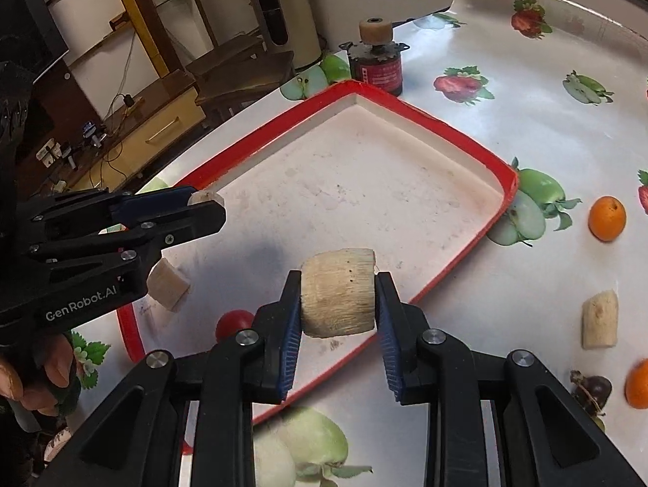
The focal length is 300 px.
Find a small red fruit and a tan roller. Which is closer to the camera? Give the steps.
Small red fruit: at (232, 322), depth ≈ 16.7 cm
Tan roller: at (338, 295), depth ≈ 10.8 cm
Compare the depths: 10.8 < 16.7
Closer to the camera: tan roller
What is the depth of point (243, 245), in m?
0.233
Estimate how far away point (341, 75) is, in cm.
34.9
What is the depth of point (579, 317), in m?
0.148
